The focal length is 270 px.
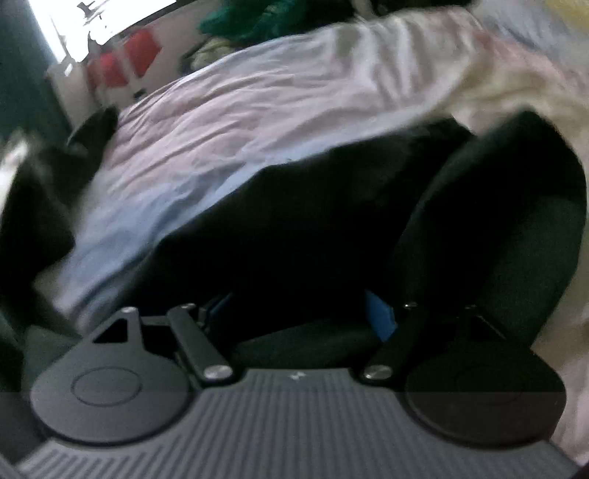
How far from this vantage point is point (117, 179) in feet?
1.051

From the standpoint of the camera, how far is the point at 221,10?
1.086 meters

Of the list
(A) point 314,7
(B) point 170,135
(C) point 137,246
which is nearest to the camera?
(C) point 137,246

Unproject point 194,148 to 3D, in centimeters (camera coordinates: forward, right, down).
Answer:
(30.5, -12.8, -9.8)

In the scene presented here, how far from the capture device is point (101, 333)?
6.4 centimetres

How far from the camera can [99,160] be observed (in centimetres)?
38.8

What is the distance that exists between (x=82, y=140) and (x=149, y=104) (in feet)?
0.512

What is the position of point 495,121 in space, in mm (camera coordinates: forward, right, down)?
(229, 214, -119)

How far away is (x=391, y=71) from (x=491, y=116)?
6.38 inches

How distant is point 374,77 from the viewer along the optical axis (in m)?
0.328

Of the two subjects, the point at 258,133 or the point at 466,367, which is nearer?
the point at 466,367

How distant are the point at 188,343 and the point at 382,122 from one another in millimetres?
266

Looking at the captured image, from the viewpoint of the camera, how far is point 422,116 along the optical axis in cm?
25.5

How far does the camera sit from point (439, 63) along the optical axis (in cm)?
33.4

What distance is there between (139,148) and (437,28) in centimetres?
64.1

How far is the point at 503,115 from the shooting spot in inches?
9.05

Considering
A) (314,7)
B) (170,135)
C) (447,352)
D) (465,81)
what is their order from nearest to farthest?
(447,352) < (465,81) < (170,135) < (314,7)

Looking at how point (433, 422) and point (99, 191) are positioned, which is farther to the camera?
point (99, 191)

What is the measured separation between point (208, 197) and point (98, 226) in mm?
162

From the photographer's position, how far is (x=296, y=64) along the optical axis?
396 mm

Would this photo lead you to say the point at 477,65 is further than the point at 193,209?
Yes

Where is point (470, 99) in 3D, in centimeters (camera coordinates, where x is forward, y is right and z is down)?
(26.2, 20.8, -16.0)

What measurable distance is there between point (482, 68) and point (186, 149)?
449 mm
